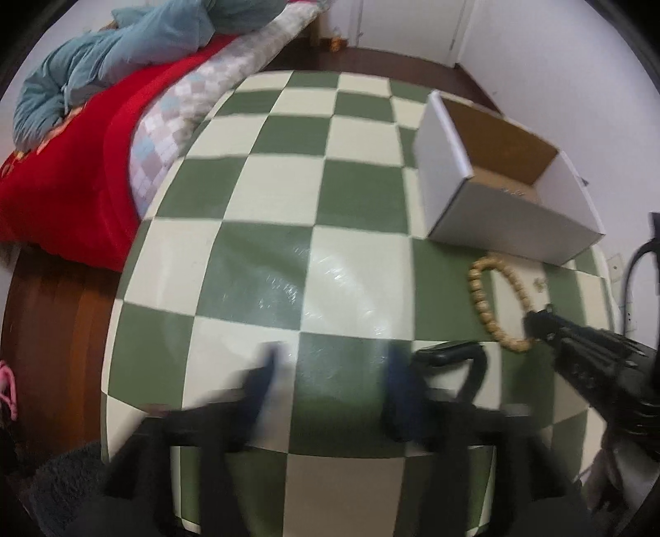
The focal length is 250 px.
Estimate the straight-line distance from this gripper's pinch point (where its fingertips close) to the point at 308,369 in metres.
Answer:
0.032

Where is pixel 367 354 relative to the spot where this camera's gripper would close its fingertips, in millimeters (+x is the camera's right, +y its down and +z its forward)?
(23, 13, 25)

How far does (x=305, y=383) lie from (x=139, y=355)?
0.127 metres

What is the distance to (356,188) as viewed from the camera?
0.206 meters

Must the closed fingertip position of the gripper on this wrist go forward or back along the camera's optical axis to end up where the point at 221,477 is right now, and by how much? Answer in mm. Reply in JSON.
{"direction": "back", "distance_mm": 84}

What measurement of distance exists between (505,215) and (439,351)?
108 millimetres

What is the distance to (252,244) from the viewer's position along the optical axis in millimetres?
181

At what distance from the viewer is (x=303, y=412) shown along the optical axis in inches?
5.50

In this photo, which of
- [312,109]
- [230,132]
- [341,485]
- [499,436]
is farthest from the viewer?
[312,109]

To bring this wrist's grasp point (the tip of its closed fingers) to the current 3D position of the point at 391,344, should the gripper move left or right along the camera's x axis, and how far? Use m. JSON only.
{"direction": "right", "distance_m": 0.039}

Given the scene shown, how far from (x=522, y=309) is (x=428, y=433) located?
0.555 ft

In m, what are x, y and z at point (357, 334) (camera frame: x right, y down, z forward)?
(0.016, 0.035, 0.160)

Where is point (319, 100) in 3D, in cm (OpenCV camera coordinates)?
(-1.6, -23.1, 26.5)

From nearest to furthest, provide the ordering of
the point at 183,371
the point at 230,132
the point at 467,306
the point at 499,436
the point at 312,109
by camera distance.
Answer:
the point at 499,436 < the point at 183,371 < the point at 467,306 < the point at 230,132 < the point at 312,109

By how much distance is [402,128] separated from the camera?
0.818ft

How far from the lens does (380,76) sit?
118.6 centimetres

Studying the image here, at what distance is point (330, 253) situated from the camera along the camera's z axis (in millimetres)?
181

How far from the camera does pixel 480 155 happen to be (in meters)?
0.219

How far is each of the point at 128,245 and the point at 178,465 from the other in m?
0.359

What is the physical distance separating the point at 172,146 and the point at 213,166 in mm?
105

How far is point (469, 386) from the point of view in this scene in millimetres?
136

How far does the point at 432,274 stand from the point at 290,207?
12.2cm

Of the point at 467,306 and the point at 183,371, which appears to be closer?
the point at 183,371

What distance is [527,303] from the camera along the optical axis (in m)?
0.170

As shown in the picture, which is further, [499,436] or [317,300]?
[317,300]

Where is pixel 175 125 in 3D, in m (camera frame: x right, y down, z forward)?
(-0.209, -0.207, 0.242)

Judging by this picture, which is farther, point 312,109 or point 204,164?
point 312,109
